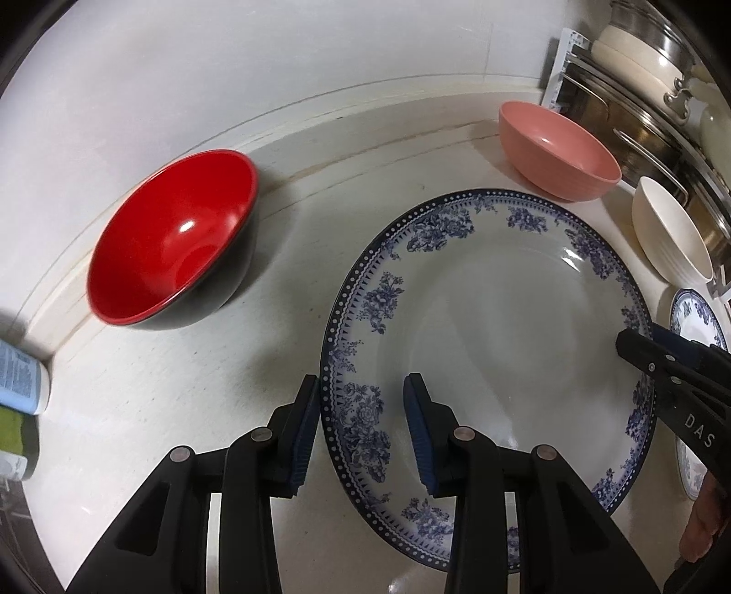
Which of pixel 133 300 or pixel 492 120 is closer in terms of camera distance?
pixel 133 300

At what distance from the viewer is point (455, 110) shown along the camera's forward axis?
229 millimetres

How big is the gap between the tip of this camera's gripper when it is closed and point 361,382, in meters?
0.015

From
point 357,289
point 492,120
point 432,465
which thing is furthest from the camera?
point 492,120

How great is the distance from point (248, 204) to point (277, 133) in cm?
10.6

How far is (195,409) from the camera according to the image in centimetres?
13.5

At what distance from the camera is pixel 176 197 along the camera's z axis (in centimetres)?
14.9

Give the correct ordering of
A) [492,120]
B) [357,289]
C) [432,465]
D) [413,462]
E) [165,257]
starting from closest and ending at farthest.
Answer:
1. [432,465]
2. [413,462]
3. [357,289]
4. [165,257]
5. [492,120]

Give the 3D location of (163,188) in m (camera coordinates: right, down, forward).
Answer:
(-0.135, -0.083, 0.142)

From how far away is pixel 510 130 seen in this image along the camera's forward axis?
0.549ft

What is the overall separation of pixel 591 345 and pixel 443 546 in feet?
0.447

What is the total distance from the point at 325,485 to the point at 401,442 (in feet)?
0.152

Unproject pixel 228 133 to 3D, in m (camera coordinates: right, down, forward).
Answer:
(-0.098, -0.130, 0.159)

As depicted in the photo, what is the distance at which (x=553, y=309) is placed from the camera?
0.446ft

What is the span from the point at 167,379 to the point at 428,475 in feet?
0.525

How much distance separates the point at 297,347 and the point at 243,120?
16.8 cm

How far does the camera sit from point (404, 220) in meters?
0.137

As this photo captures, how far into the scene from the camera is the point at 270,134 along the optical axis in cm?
17.3

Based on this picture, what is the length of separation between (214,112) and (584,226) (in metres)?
0.260

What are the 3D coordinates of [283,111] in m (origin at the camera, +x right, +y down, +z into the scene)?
(-0.060, -0.151, 0.168)

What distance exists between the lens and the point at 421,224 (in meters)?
0.139

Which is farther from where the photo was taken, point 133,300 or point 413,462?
point 133,300

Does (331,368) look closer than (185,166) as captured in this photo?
Yes

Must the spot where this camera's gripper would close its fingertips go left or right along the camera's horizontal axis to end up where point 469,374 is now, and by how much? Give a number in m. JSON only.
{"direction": "right", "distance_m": 0.052}

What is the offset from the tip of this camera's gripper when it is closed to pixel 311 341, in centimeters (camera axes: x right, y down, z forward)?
(-2.7, -1.8, 2.0)

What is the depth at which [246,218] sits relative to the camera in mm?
113

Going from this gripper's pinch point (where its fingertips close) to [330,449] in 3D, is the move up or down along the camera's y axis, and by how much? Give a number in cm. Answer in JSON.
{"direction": "down", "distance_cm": 2.1}
